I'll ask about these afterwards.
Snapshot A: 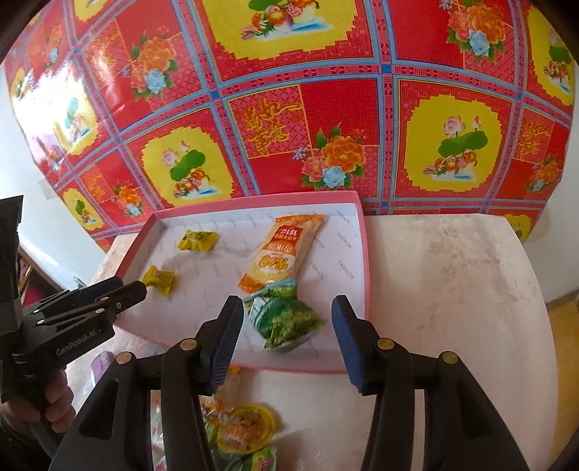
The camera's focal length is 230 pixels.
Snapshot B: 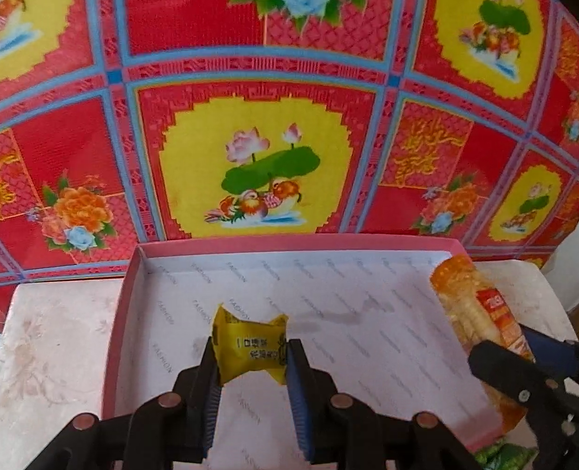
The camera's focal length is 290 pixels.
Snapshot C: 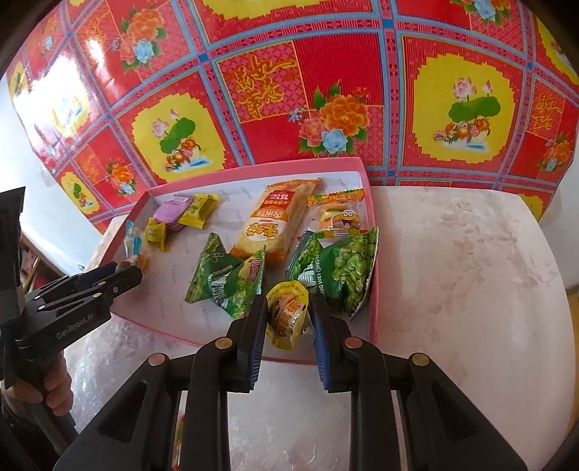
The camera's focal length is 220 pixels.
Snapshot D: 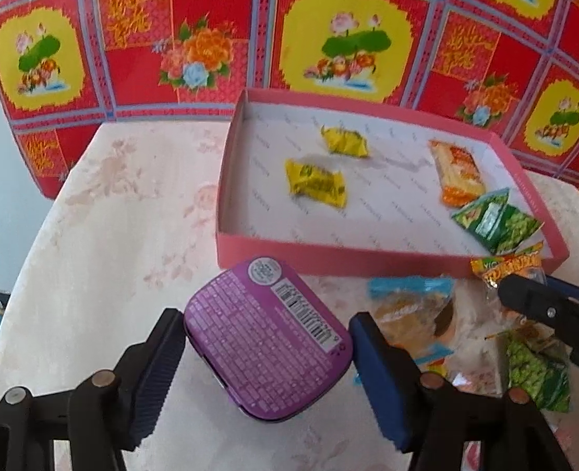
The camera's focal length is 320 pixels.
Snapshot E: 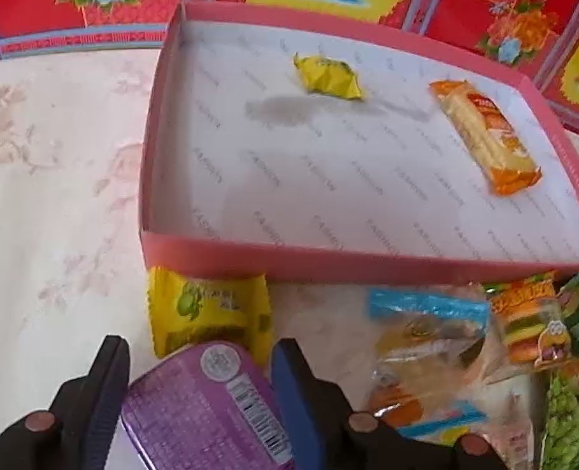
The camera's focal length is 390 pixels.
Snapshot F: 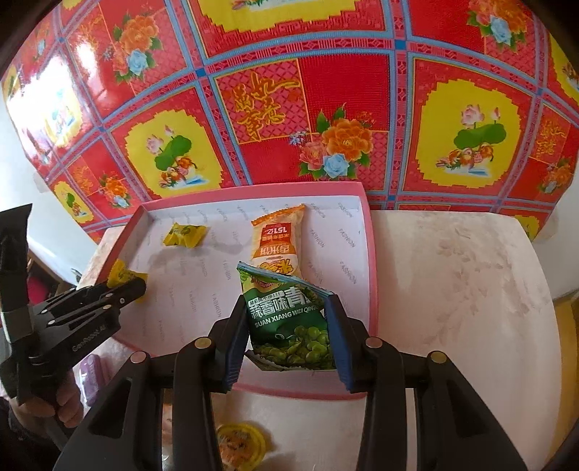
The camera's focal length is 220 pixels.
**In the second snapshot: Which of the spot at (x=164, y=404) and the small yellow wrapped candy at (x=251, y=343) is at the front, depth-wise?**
the spot at (x=164, y=404)

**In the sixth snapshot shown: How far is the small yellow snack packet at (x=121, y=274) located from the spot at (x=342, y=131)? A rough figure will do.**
24 centimetres

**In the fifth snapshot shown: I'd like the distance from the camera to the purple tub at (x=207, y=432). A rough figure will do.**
11 centimetres

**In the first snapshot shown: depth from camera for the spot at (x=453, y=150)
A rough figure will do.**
17 centimetres

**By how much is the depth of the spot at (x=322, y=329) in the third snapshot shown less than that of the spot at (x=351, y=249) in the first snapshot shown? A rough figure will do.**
13 centimetres

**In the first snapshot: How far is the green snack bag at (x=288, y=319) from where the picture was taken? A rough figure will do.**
15 centimetres

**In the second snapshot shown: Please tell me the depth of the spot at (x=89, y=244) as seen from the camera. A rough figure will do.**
17 centimetres

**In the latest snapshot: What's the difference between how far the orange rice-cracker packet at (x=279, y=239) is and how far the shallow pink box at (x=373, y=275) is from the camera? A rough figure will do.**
4 centimetres

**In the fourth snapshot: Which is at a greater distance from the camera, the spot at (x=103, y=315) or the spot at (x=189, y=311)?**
the spot at (x=103, y=315)

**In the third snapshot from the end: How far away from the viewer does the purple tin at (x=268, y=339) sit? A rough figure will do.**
11 centimetres

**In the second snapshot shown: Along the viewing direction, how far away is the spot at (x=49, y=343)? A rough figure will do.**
14 centimetres

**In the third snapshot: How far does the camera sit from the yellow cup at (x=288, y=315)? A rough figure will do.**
11 centimetres

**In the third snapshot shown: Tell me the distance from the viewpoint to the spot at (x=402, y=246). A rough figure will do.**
16 centimetres

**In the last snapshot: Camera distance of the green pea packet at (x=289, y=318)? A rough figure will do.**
10 centimetres

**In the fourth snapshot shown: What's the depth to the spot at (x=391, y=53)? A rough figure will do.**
24 centimetres

